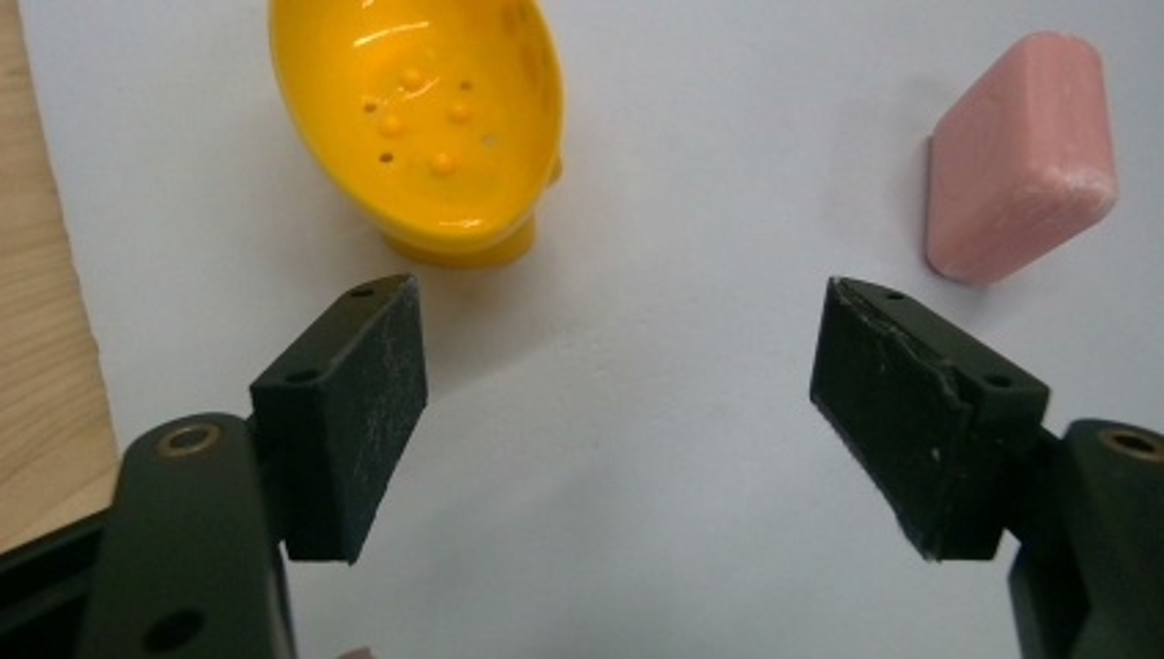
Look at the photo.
From this vantage point, how far off is the bar? I need it in cm. Tell me briefly. Answer: The bar sits about 18 centimeters away.
width of the bar? I need it in cm. Tell me briefly. Answer: About 6 centimeters.
